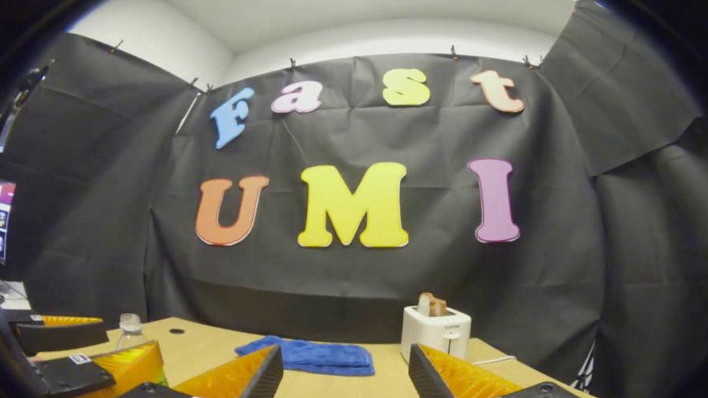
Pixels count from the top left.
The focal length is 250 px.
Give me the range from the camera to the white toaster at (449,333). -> 480 mm
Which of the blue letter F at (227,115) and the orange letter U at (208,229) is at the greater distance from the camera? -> The blue letter F
